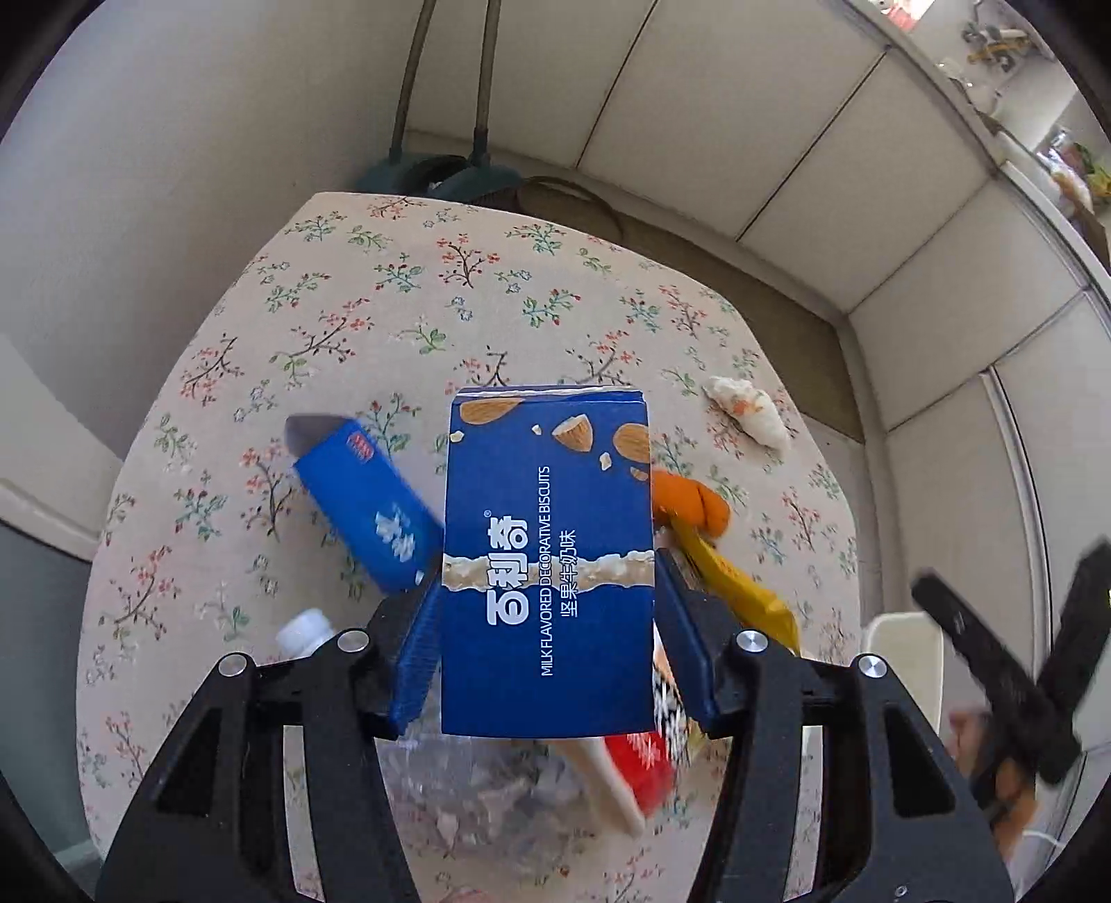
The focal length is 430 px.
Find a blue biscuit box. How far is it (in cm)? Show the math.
Pixel: (549, 584)
Edges: (444, 562), (653, 562)
Size in pixels = 653 - 444 = 209 px
Actual size: about 5.2 cm
Depth = focal length * actual size / size in pixels = 430 * 5.2 / 209 = 10.7 cm
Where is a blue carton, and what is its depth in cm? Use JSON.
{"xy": [395, 537], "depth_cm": 17.7}
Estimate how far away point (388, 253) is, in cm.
29.9
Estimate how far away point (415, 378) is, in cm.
26.6
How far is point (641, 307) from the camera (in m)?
0.347
